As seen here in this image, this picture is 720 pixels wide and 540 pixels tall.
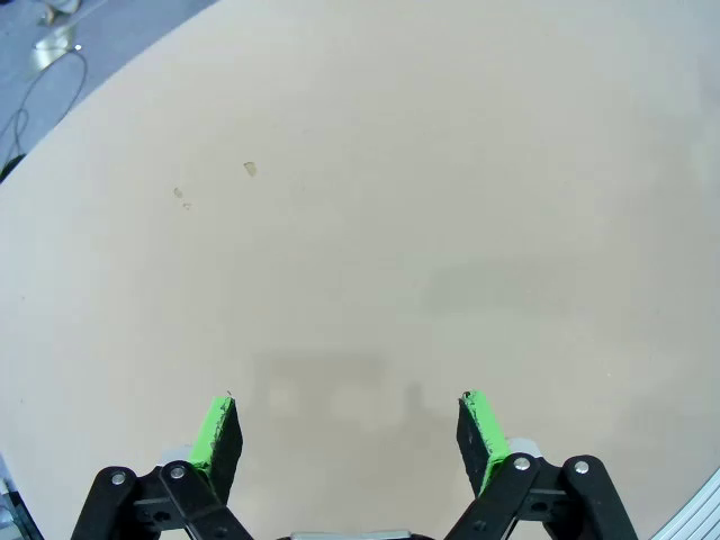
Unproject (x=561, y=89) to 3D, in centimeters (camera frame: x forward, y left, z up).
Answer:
(29.2, -18.1, 16.2)

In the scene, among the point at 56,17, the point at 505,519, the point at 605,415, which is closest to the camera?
the point at 505,519

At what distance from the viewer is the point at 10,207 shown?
323 mm

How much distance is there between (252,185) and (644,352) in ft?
1.075

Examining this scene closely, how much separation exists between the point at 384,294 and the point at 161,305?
0.168 metres

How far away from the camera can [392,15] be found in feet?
1.042

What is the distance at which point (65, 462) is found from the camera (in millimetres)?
271

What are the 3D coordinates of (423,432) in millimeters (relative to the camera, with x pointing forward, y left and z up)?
(259, -49, -103)

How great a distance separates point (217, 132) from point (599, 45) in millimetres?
366

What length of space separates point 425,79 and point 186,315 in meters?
0.264

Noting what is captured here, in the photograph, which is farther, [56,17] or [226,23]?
[56,17]

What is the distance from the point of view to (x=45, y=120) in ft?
4.509

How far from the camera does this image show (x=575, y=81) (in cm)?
29.2

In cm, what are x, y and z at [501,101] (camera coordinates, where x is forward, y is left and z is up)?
(29.4, -12.1, 14.3)

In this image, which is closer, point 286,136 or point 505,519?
point 505,519

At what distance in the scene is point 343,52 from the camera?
314mm

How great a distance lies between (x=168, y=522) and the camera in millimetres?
85

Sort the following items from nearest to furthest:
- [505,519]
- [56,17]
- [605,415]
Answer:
[505,519]
[605,415]
[56,17]

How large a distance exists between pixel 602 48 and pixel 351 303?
0.340 metres

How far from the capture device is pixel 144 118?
1.053 ft

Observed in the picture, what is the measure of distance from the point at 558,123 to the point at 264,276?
0.262m

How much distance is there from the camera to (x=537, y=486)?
0.288ft

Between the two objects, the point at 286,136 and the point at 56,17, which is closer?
the point at 286,136
